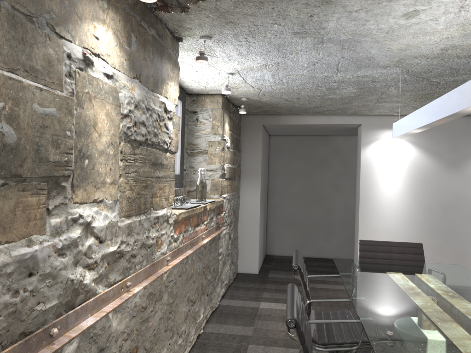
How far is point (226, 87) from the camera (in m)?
3.300
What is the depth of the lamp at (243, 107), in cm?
437.0
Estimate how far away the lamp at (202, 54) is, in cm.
247.6
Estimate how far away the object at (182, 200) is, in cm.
316.7
